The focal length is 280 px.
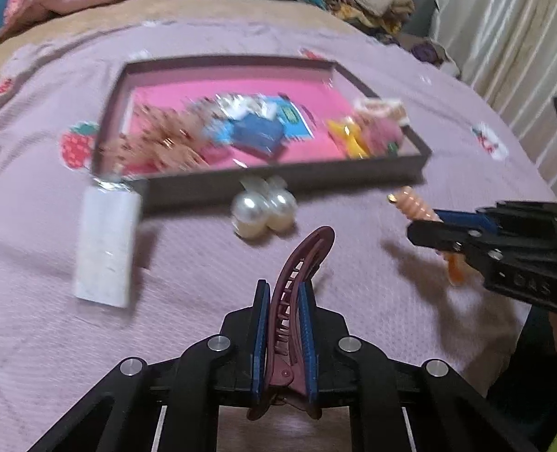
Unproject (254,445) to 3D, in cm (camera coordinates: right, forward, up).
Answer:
(-1.4, 11.9, -11.9)

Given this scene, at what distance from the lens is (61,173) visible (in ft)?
0.653

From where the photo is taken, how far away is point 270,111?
27.9 cm

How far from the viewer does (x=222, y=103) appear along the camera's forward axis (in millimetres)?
279

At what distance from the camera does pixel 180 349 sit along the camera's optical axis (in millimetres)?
145

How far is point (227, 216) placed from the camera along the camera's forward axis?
0.679 ft

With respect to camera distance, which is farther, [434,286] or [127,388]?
[434,286]

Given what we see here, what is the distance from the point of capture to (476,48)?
1142 millimetres

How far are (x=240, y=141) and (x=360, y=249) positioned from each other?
0.139m

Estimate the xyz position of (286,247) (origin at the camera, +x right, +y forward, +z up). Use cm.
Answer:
(0.6, 20.2, -1.5)

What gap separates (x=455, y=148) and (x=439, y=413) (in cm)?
41.4

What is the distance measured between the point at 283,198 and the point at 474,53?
1831mm

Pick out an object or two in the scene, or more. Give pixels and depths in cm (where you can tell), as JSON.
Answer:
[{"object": "dark tray", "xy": [286, 173], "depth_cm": 20.5}, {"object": "maroon hair clip", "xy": [299, 278]}, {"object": "white clip", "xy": [106, 246], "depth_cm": 14.8}]

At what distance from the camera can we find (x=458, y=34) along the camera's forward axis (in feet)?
4.119

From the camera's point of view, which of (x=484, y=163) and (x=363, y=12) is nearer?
(x=484, y=163)

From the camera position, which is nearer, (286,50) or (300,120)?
(300,120)

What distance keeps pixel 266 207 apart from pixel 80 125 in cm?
23.2

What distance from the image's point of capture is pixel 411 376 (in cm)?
6.2
